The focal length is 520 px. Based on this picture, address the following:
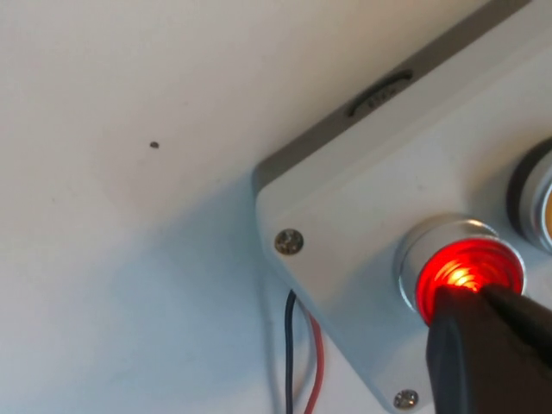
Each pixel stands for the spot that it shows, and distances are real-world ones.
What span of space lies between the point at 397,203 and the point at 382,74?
7.4 centimetres

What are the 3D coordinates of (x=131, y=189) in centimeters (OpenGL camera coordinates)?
(-4.8, 0.9, -18.1)

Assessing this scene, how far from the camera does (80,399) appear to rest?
205 mm

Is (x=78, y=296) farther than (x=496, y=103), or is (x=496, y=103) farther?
(x=78, y=296)

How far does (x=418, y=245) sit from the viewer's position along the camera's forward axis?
11.7 cm

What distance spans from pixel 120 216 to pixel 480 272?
4.77 inches

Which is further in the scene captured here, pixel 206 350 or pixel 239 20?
pixel 206 350

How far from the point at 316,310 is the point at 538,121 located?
0.211 ft

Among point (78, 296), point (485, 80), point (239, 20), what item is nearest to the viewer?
point (485, 80)

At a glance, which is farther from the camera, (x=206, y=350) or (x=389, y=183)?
(x=206, y=350)

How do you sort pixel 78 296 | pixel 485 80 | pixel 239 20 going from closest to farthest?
pixel 485 80, pixel 239 20, pixel 78 296

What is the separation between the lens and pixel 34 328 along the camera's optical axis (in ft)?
0.64

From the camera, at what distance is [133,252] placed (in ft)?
0.62

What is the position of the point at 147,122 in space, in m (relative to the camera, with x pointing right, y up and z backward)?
(-0.041, 0.030, -0.175)

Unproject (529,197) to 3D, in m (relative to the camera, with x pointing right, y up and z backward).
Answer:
(0.056, 0.003, -0.114)

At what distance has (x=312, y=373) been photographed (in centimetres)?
20.9

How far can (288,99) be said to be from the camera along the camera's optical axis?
175 millimetres

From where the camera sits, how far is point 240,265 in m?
0.19

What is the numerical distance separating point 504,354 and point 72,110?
0.478ft

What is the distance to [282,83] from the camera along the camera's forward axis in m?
0.17

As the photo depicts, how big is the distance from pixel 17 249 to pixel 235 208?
0.255ft

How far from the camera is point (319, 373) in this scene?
208mm
